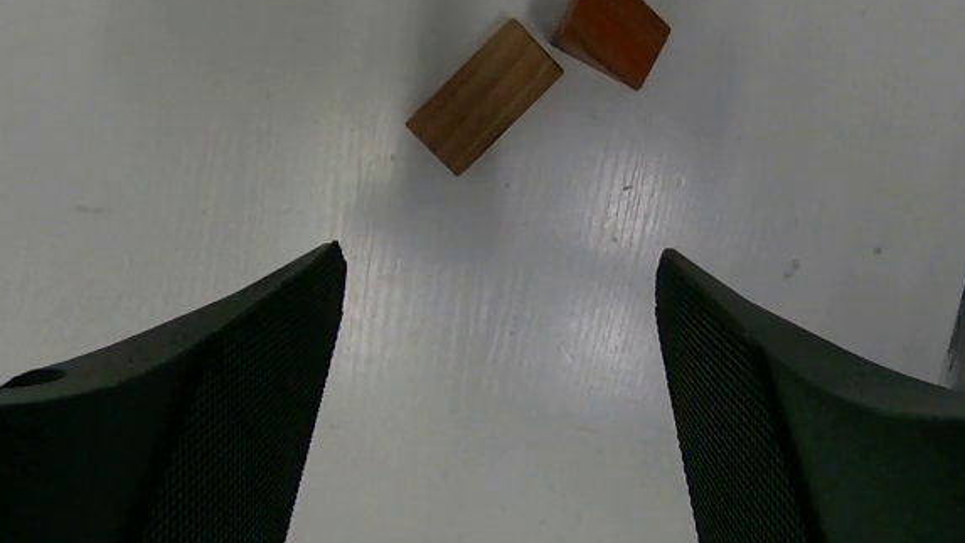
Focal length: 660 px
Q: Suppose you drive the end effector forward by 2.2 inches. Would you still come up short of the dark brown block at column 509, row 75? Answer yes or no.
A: yes
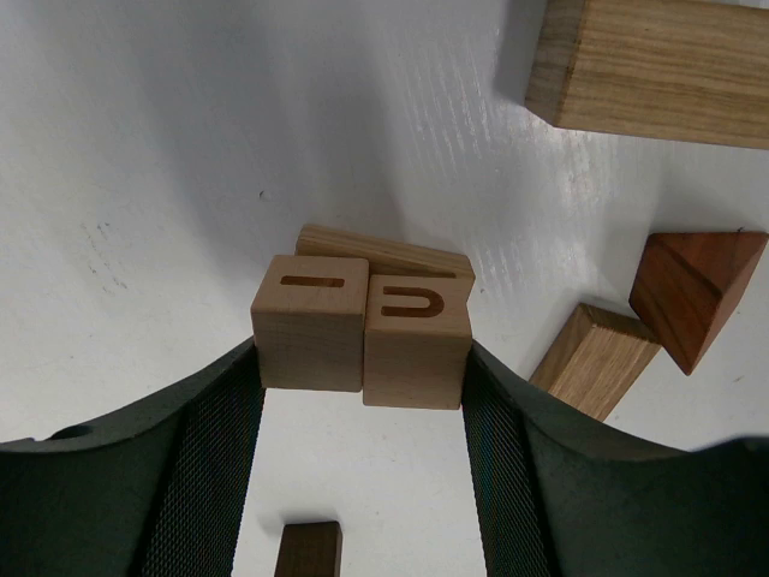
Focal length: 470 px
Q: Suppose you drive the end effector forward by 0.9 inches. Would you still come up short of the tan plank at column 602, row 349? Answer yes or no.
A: no
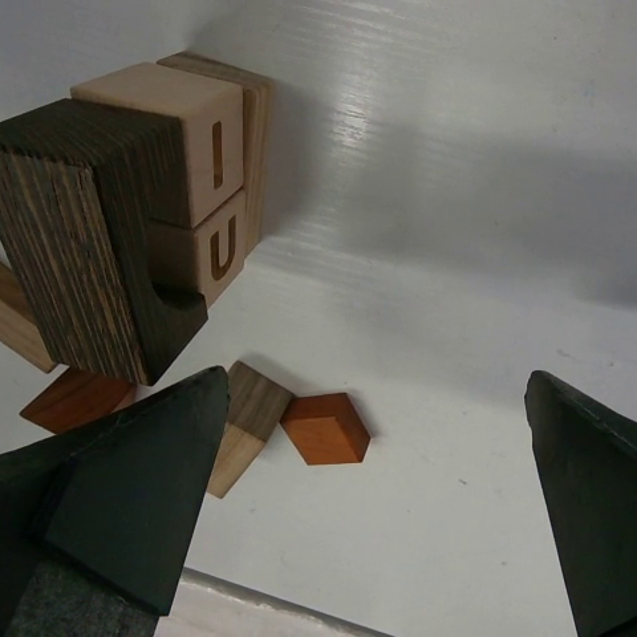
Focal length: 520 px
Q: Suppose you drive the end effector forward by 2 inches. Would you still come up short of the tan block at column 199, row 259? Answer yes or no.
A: no
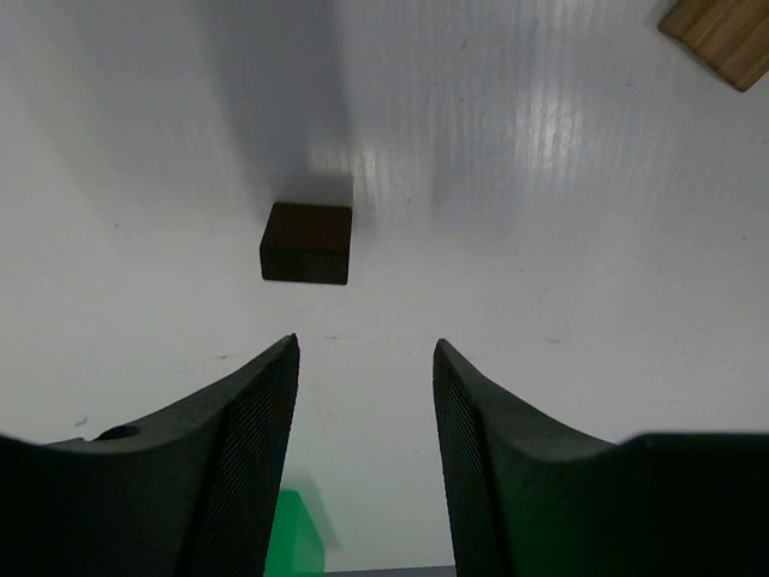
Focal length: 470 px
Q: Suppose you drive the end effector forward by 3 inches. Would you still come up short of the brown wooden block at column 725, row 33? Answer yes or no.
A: no
